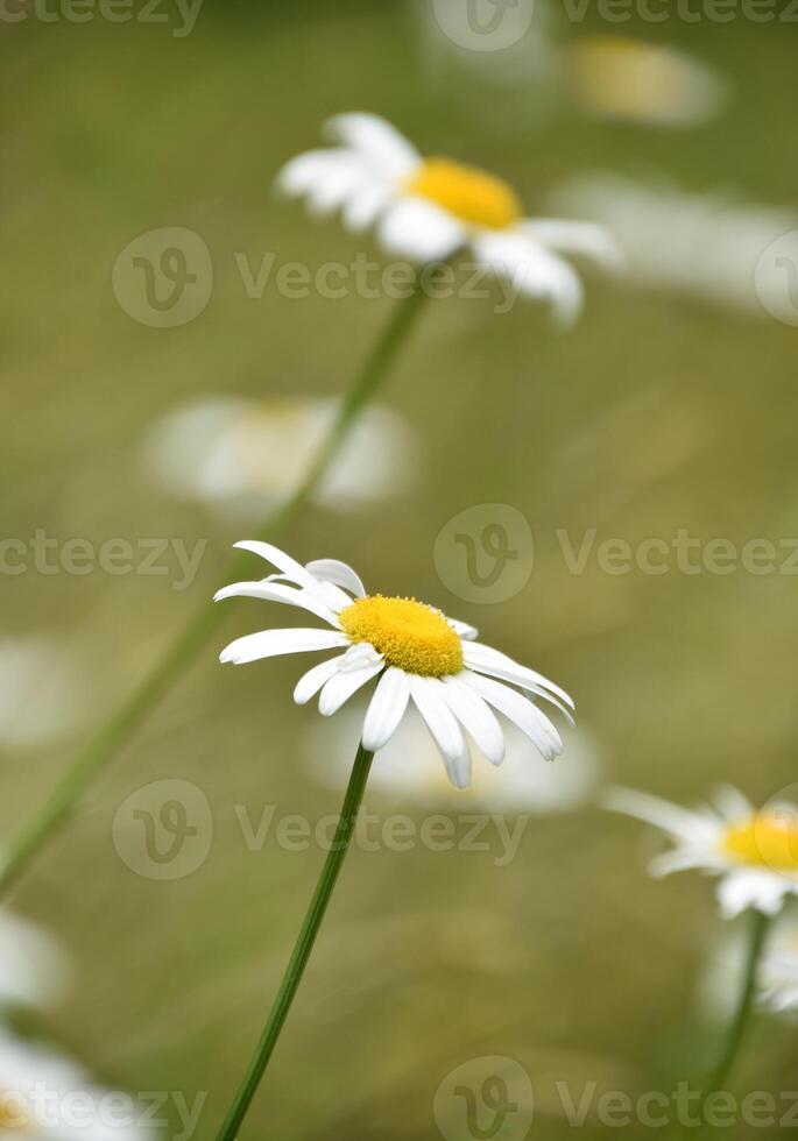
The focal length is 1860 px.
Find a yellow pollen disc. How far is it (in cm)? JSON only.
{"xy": [404, 635], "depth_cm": 23.9}
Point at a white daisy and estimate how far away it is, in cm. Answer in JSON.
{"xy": [397, 664], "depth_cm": 23.8}
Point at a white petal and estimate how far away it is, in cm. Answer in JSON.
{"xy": [280, 644], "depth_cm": 23.3}
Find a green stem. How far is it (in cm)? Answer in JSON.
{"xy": [742, 1001], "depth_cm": 27.8}
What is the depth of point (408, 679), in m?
0.236
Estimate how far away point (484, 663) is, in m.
0.251
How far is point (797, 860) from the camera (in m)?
0.298
